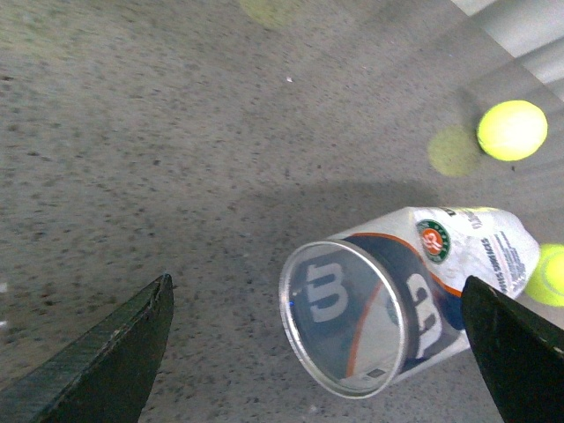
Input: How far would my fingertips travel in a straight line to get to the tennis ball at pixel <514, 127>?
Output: 15.3in
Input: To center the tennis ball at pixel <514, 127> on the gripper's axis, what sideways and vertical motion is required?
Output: right by 9.6in, then down by 1.4in
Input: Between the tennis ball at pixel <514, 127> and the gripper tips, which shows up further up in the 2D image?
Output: the tennis ball at pixel <514, 127>
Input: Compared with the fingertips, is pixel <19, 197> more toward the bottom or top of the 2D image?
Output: top
